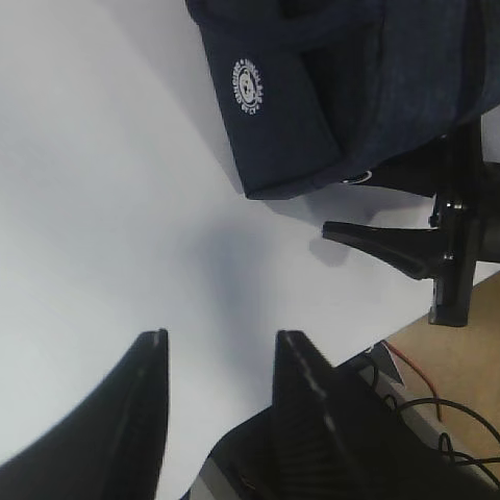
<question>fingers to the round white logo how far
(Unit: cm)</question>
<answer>24.4 centimetres</answer>
